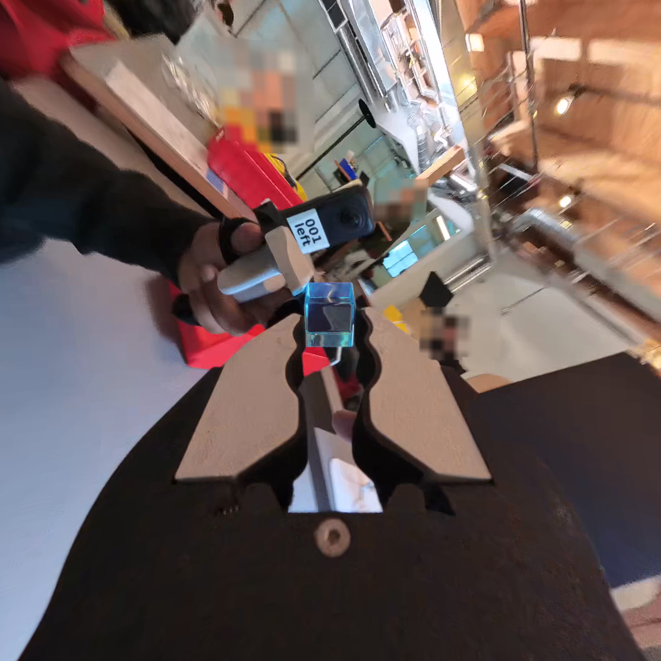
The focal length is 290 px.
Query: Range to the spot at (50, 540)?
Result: It's 203 mm away.
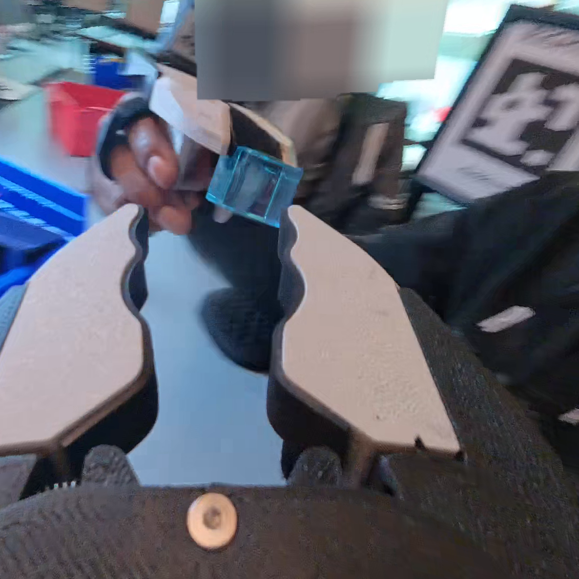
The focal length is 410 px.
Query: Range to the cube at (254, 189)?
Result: It's 151 mm away.
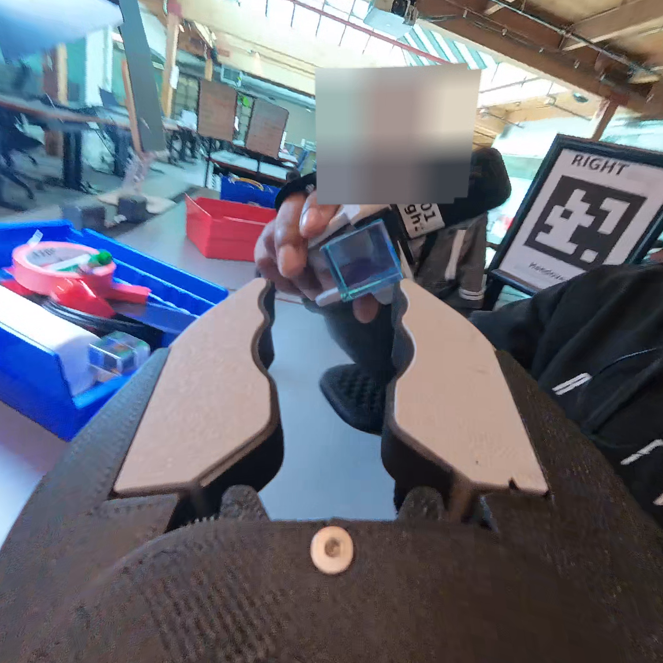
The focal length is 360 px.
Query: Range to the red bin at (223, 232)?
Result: It's 800 mm away.
